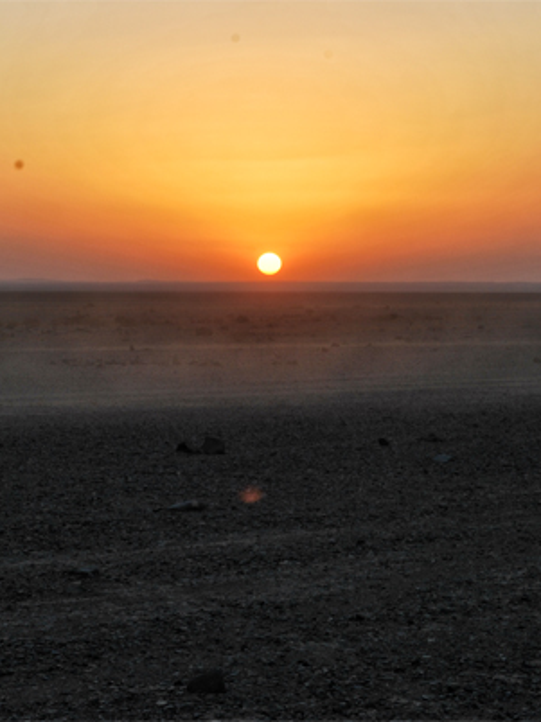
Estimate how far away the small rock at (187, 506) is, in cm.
1032.0
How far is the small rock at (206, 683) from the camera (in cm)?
570.3
